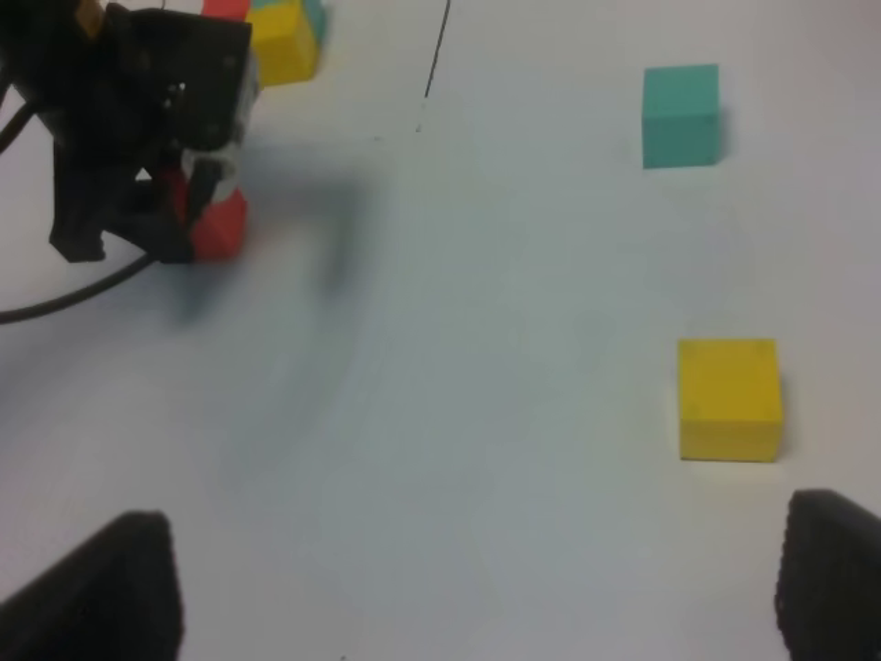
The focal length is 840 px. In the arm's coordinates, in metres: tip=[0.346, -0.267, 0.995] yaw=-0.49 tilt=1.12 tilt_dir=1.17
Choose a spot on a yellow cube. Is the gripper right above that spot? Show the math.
Yellow cube: pixel (730, 400)
Spot straight below the gripper: below the picture
Gap right in the picture ≈ 0.089 m
Gap up in the picture ≈ 0.141 m
Picture right, in the arm's axes = (cos(yaw), sin(yaw)) = (cos(-0.49), sin(-0.49)) = (0.882, -0.471)
Picture up, in the arm's axes = (-sin(yaw), cos(yaw)) = (0.471, 0.882)
Move = gap right × picture right + gap up × picture up = 0.089 × (0.882, -0.471) + 0.141 × (0.471, 0.882) = (0.145, 0.082) m
New position = tip + move = (0.346, -0.267) + (0.145, 0.082) = (0.491, -0.185) m
Length of the move = √(0.145² + 0.082²) = 0.167 m
Lined up (within 0.02 m)? 0.167 ≥ 0.02, so no
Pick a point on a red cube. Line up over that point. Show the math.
Red cube: pixel (219, 222)
Spot straight below the gripper: below the picture
Gap right in the picture ≈ -0.146 m
Gap up in the picture ≈ 0.293 m
Picture right, in the arm's axes = (cos(yaw), sin(yaw)) = (cos(-0.49), sin(-0.49)) = (0.882, -0.471)
Picture up, in the arm's axes = (-sin(yaw), cos(yaw)) = (0.471, 0.882)
Move = gap right × picture right + gap up × picture up = -0.146 × (0.882, -0.471) + 0.293 × (0.471, 0.882) = (0.009, 0.327) m
New position = tip + move = (0.346, -0.267) + (0.009, 0.327) = (0.355, 0.060) m
Length of the move = √(0.009² + 0.327²) = 0.327 m
Lined up before moving (within 0.02 m)? 0.327 ≥ 0.02, so no
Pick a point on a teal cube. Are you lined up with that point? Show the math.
Teal cube: pixel (680, 117)
Spot straight below the gripper: below the picture
Gap right in the picture ≈ 0.103 m
Gap up in the picture ≈ 0.310 m
Picture right, in the arm's axes = (cos(yaw), sin(yaw)) = (cos(-0.49), sin(-0.49)) = (0.882, -0.471)
Picture up, in the arm's axes = (-sin(yaw), cos(yaw)) = (0.471, 0.882)
Move = gap right × picture right + gap up × picture up = 0.103 × (0.882, -0.471) + 0.310 × (0.471, 0.882) = (0.237, 0.225) m
New position = tip + move = (0.346, -0.267) + (0.237, 0.225) = (0.583, -0.042) m
Length of the move = √(0.237² + 0.225²) = 0.327 m
Lined up (within 0.02 m)? 0.327 ≥ 0.02, so no
